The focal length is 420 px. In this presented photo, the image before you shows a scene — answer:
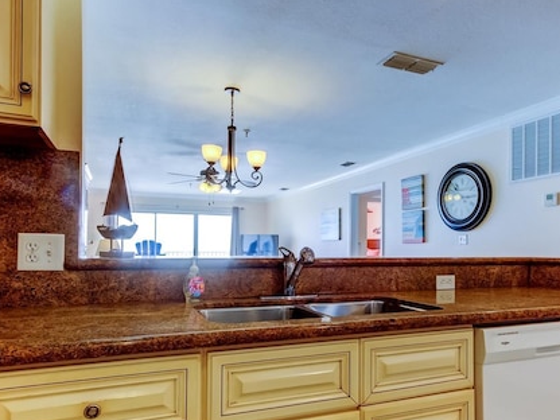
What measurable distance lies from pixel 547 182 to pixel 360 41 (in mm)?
2123

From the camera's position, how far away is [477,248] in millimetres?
4085

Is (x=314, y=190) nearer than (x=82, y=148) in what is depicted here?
No

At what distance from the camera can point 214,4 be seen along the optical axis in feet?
7.07

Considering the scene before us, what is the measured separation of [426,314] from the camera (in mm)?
1216

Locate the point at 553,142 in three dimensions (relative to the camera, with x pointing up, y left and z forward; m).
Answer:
(0.55, -2.25, 3.33)

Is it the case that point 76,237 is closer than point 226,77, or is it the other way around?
point 76,237

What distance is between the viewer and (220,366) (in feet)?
3.34

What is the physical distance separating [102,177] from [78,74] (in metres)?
6.39

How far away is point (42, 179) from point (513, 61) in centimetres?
272

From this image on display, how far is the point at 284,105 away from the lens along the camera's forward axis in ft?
11.8

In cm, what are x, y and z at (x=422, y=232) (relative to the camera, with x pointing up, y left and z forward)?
(-26, -164, 474)

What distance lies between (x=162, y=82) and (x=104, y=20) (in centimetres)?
86

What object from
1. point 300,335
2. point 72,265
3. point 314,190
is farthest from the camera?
point 314,190

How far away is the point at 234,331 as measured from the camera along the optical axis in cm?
103

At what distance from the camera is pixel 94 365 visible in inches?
36.9

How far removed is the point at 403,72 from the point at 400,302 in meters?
1.85

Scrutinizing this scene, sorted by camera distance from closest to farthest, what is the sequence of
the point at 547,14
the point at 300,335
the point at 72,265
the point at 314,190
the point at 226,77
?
the point at 300,335 → the point at 72,265 → the point at 547,14 → the point at 226,77 → the point at 314,190

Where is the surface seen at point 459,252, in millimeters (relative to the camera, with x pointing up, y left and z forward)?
(-450, -1898, 4297)

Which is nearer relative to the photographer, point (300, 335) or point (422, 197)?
point (300, 335)

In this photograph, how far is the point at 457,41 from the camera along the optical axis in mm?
2429

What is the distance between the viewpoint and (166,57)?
9.07 ft

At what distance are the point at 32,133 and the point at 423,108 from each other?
3.09 metres
